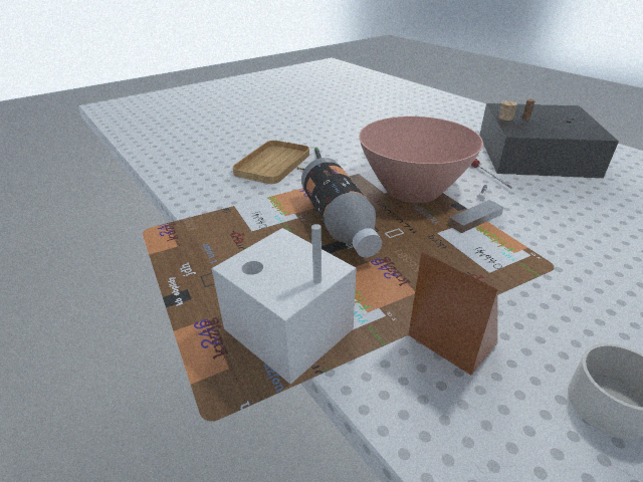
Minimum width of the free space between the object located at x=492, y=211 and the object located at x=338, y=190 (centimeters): 10.3
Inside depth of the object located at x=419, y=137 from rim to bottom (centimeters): 7.4
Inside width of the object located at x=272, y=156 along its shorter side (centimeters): 8.0
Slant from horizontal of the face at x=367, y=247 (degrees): 90
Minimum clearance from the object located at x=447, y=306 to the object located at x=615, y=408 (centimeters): 6.2
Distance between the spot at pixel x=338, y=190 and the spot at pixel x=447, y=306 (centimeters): 21.3
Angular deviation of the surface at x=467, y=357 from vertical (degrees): 0
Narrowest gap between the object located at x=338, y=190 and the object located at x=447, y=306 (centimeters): 8.8
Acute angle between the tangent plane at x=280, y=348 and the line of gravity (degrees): 0
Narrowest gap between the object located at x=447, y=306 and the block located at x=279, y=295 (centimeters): 5.2
